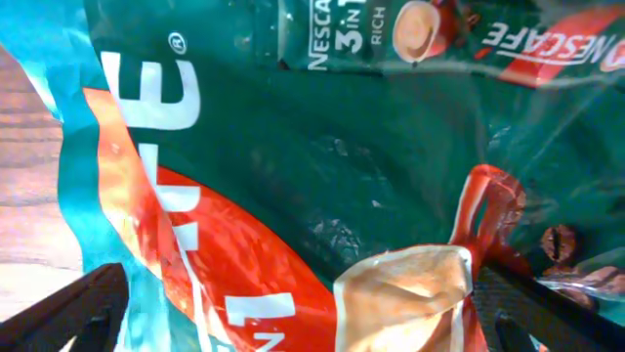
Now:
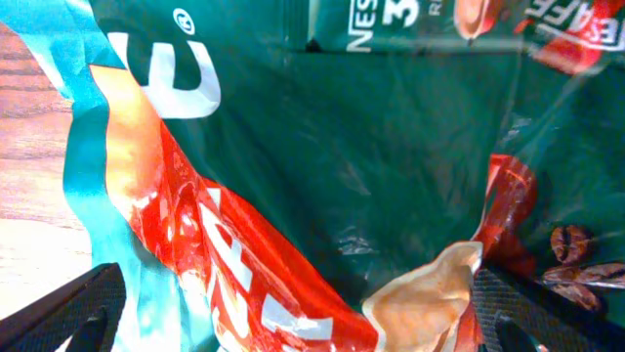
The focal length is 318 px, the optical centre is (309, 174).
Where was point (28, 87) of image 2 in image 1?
[27, 139]
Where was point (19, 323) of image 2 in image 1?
on the gripper
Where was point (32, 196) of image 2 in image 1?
[30, 240]
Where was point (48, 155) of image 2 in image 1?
[46, 201]
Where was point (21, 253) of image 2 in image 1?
[18, 295]
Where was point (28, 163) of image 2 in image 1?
[26, 209]
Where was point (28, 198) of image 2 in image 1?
[26, 242]
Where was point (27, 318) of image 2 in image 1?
on the gripper
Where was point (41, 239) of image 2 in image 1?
[39, 280]
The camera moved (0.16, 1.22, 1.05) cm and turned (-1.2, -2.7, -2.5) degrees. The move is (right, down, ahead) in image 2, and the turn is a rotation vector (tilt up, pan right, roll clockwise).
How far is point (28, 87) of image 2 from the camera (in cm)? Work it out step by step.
Match in image 1: (27, 139)
Lens distortion: small
Corrected for the turn = (27, 139) rotated by (1.2, 2.7, 2.5) degrees = (54, 122)
Shift in y = 122 - 87 = 35 px
Pixels from centre = 122 - 174 = -52 px
Depth = (focal length * move down - pixels from centre * move ahead) / shift = (318 * 1.22 - (-52) * 1.05) / 35 = (387.96 - (-54.6)) / 35 = 442.56 / 35 = 12.6 cm
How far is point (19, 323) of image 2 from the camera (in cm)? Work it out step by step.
Match in image 1: it moves with the camera, so can't triangulate
Estimated depth ≈ 6.0 cm
